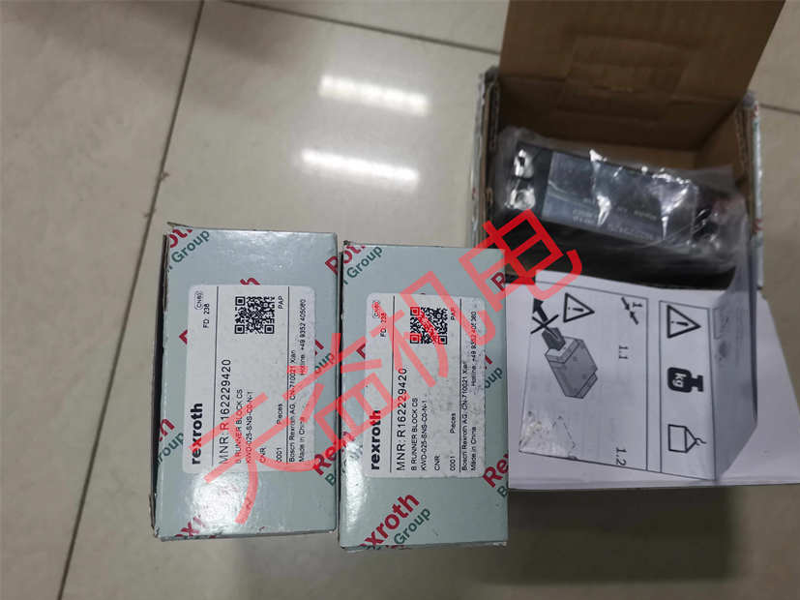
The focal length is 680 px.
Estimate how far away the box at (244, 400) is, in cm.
28.7
